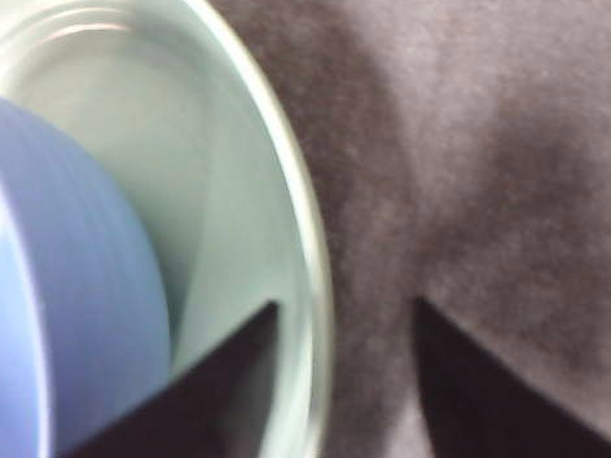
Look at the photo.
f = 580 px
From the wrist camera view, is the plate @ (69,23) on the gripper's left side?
Yes.
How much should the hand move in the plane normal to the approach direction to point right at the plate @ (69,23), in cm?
left: 8.4; up: 5.1
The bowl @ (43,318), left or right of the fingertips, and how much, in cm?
left: 5.3
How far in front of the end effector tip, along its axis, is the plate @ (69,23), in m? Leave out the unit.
0.079
